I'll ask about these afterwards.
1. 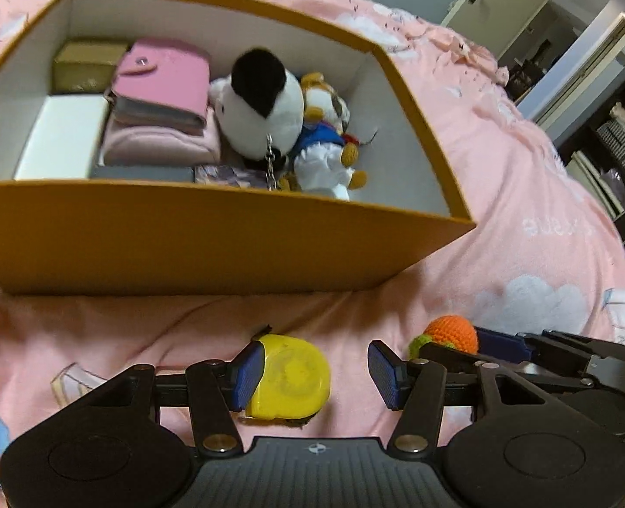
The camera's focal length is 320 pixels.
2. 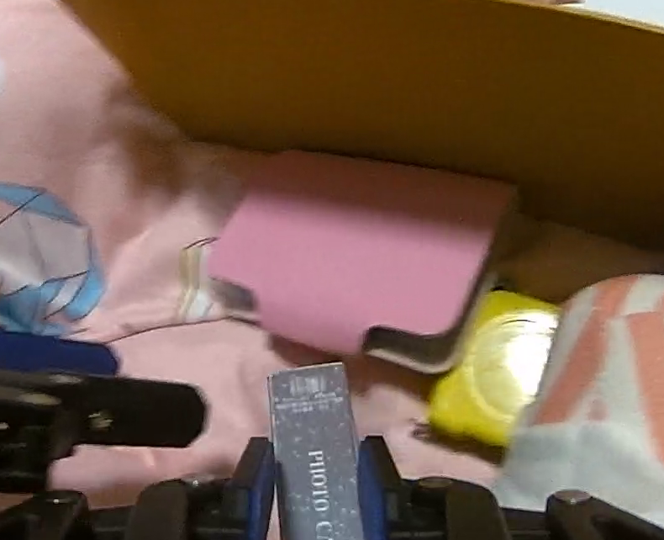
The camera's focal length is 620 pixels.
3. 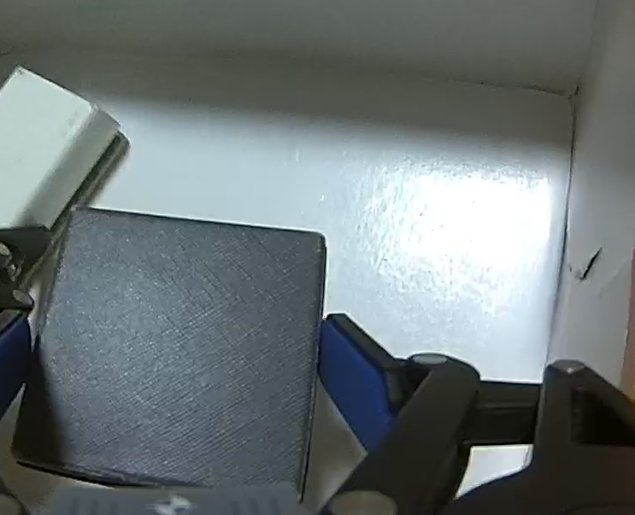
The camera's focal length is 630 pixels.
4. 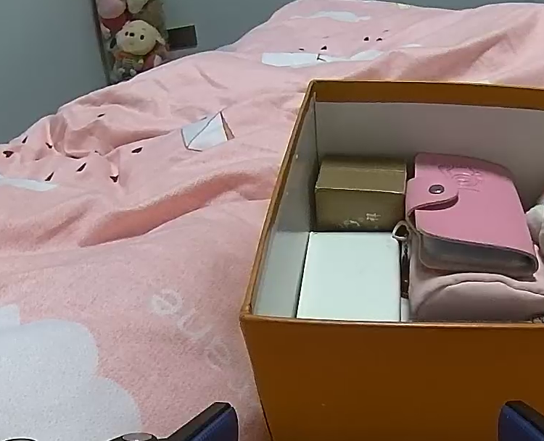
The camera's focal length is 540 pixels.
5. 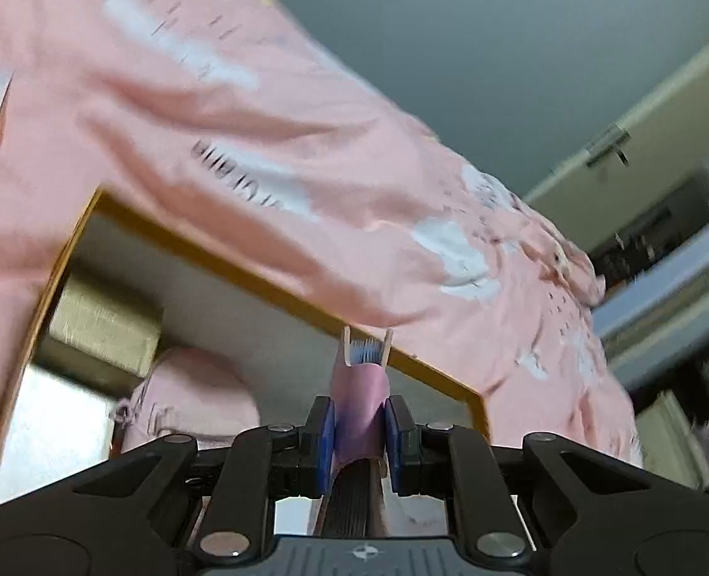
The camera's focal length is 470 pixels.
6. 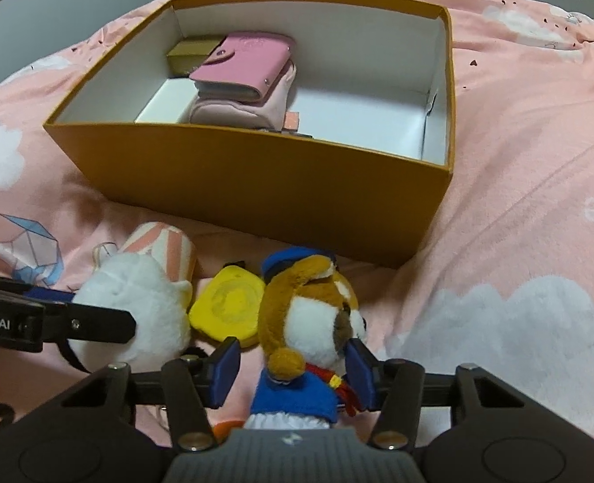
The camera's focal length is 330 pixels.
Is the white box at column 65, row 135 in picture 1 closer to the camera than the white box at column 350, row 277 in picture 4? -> yes
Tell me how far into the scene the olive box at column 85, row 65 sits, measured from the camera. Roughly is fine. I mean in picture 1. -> 172 millimeters
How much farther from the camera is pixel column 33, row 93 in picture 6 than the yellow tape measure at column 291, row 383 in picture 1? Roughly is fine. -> 125 millimeters
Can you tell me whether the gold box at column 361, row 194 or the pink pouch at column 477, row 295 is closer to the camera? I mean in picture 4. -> the pink pouch
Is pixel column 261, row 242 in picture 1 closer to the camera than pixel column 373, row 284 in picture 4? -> yes
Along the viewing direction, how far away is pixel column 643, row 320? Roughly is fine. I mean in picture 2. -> 135 millimeters
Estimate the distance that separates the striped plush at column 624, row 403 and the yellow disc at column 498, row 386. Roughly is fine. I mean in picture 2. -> 62 millimeters
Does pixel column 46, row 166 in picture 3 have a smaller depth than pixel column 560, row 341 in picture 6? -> no
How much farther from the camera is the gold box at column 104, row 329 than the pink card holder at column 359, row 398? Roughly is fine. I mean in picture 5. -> 73 millimeters
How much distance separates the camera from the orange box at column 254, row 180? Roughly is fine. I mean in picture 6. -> 193 millimeters
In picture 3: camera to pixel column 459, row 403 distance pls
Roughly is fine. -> 89 millimeters
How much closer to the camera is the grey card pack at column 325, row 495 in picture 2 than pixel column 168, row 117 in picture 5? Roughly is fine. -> 272 millimeters
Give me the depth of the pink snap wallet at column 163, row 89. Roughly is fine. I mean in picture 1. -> 189 millimeters
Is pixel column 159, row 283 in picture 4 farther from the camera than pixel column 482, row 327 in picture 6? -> yes
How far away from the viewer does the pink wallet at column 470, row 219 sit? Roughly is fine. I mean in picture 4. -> 303 millimeters
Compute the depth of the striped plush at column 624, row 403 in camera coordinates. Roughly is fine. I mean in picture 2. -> 131 millimeters
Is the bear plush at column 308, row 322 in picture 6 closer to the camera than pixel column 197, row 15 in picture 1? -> yes
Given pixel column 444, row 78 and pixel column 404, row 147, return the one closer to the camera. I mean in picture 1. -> pixel column 404, row 147
